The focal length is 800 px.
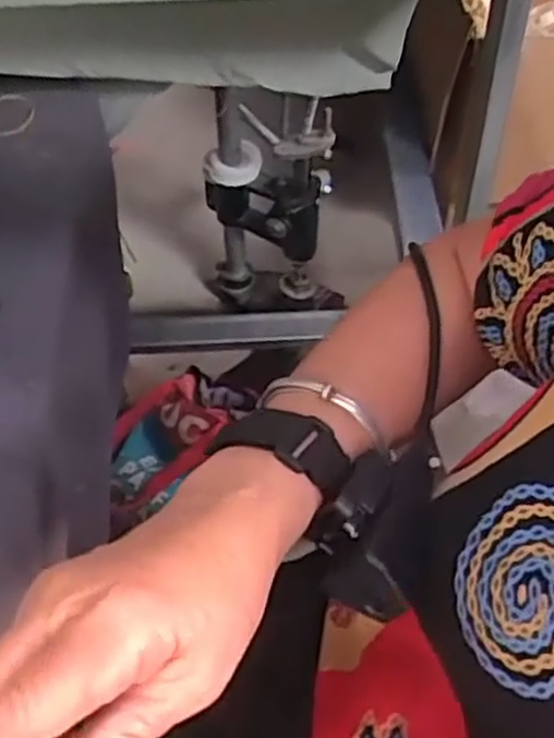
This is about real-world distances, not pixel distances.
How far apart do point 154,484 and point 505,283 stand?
0.541 metres

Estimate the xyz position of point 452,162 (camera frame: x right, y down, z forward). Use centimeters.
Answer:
(23.4, -27.5, 104.7)

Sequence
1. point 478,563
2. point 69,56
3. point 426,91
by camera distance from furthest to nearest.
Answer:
point 426,91 > point 69,56 > point 478,563

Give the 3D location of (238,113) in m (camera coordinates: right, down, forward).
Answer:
(-0.046, -0.304, 0.926)

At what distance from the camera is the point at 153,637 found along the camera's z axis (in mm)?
256

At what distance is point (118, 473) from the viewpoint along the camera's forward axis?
83.0 cm

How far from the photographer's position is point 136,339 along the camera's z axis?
2.894 ft

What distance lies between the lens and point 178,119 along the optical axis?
1.279 metres

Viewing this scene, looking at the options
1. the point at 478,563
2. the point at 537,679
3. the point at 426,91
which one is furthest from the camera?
the point at 426,91

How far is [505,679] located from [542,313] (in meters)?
0.149

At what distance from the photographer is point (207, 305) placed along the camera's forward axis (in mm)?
1158

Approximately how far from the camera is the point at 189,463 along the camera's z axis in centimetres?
81.1

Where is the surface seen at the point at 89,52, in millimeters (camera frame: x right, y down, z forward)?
(-133, -225, 548)

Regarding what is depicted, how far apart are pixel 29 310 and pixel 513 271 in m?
0.300

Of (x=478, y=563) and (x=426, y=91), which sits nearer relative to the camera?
(x=478, y=563)

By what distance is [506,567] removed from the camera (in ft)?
0.955

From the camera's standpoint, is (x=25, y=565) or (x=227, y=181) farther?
(x=227, y=181)

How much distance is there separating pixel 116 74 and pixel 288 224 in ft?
1.219

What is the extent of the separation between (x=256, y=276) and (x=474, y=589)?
86.0 centimetres

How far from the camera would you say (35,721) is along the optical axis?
24.5cm

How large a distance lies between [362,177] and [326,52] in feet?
1.954

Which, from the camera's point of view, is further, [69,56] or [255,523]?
[69,56]

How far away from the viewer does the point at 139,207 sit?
3.852ft
